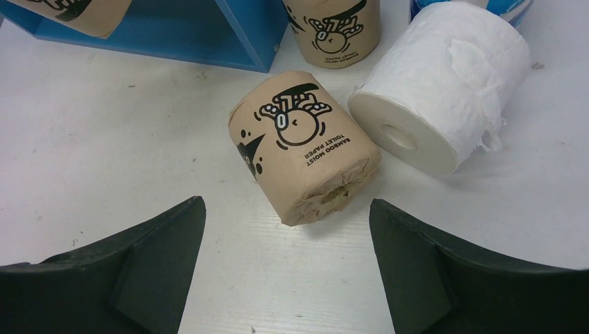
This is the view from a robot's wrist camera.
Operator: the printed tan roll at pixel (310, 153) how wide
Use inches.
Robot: Approx. 3.8 inches.
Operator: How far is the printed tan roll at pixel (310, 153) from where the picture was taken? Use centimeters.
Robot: Approx. 23.8 centimeters.
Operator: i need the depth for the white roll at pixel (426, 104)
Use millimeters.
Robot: Approx. 215 millimeters.
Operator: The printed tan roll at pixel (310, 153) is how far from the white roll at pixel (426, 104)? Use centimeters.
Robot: Approx. 9.2 centimeters.
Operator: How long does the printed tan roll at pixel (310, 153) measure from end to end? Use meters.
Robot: Approx. 0.143 meters.
